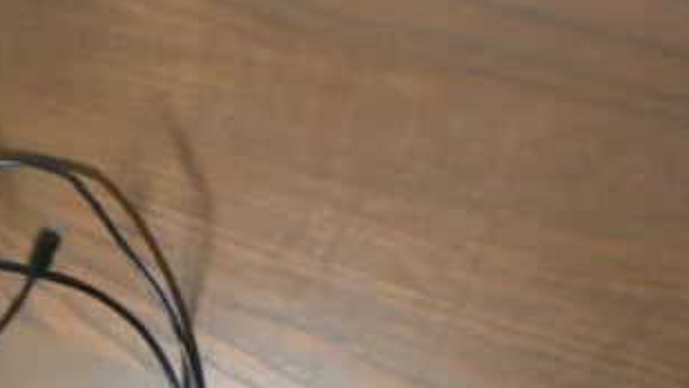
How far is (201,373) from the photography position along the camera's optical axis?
377 mm

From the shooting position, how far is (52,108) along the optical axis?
0.415 meters

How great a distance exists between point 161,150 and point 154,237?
0.049 m

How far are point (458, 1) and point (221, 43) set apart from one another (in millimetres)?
124

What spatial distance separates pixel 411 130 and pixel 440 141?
15mm

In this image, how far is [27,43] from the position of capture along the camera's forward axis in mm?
424

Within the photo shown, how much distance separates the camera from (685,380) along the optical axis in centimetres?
33.1

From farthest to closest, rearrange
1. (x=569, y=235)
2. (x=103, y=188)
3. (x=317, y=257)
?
1. (x=103, y=188)
2. (x=317, y=257)
3. (x=569, y=235)

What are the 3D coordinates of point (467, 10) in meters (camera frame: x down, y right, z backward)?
(-0.089, 0.057, -0.369)

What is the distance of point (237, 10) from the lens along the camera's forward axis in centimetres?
39.5

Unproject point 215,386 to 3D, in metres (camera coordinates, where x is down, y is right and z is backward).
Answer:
(0.102, -0.069, -0.375)

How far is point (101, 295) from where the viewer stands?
39.5 centimetres

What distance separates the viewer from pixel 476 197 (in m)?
0.358

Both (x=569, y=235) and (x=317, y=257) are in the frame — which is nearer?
(x=569, y=235)

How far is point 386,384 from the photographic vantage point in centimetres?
35.6

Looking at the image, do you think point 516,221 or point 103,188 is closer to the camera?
point 516,221

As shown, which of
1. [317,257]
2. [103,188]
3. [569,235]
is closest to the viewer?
[569,235]

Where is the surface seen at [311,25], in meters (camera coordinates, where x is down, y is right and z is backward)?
(-0.088, -0.019, -0.385)

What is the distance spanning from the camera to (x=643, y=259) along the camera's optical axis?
340 millimetres

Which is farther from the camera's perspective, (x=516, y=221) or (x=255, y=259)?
(x=255, y=259)

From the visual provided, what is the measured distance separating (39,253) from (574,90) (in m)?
0.299

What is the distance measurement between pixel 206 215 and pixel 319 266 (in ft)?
0.226
